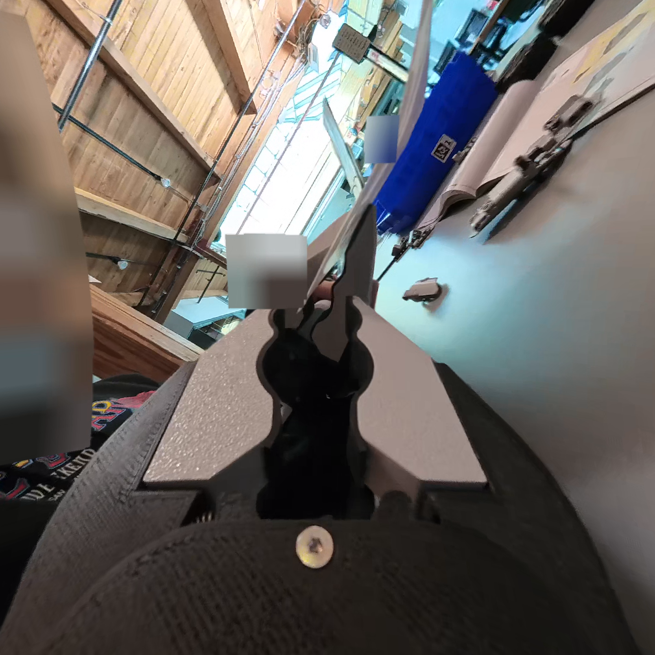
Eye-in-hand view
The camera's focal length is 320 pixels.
> Checking: how far is the surface at (76, 76) from my camera right now?
approximately 254.7cm
> Checking: how far is the surface at (401, 434) from my camera right now?
approximately 7.3cm
> Checking: how far is the surface at (444, 469) from my camera right now?
approximately 6.6cm
> Checking: how far is the surface at (623, 607) from my camera right now?
approximately 7.3cm
> Checking: how far is the surface at (237, 450) from my camera right now?
approximately 6.8cm
> Checking: how far is the surface at (588, 329) from my camera right now?
approximately 12.1cm
> camera to the surface at (382, 469) distance pls
approximately 6.9cm
